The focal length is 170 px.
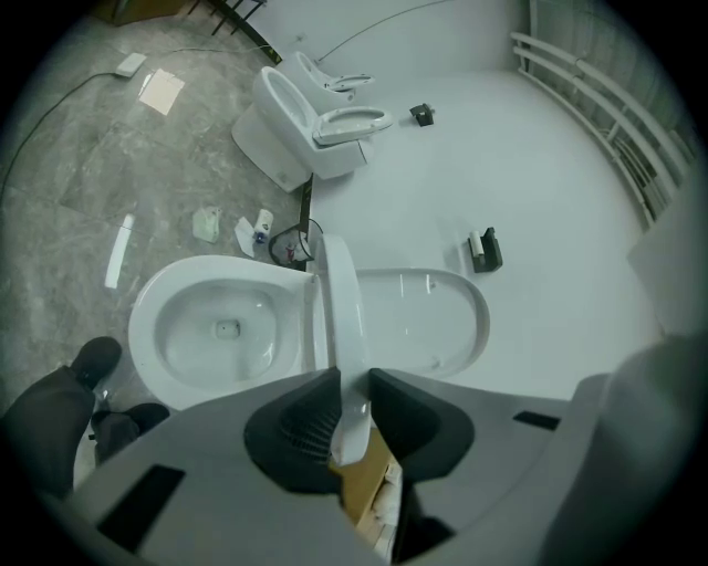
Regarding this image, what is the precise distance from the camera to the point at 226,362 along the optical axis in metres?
0.481

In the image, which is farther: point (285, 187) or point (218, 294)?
point (285, 187)

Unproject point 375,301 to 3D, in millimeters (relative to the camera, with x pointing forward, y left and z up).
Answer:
(581, -72, -52)

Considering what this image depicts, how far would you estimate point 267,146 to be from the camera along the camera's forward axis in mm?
733

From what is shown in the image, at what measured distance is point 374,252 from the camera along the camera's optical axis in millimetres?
892

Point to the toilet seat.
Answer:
(337, 311)

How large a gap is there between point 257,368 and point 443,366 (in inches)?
24.79

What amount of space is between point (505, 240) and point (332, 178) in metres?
1.192

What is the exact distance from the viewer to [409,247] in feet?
2.679

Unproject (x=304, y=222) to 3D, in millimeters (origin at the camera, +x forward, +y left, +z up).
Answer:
(1156, 367, 469)

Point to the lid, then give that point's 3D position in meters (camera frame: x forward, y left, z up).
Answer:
(431,322), at (0.525, -0.258, -0.120)

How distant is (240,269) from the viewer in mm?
330

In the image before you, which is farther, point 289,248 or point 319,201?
point 319,201

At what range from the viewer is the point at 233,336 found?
539 mm

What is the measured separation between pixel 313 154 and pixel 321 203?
38.3 centimetres

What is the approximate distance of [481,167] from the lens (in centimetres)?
70.7

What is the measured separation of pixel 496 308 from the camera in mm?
603

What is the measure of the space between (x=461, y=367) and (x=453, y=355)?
0.050 m

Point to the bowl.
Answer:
[149, 333]

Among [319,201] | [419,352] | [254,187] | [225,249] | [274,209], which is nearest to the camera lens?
[419,352]
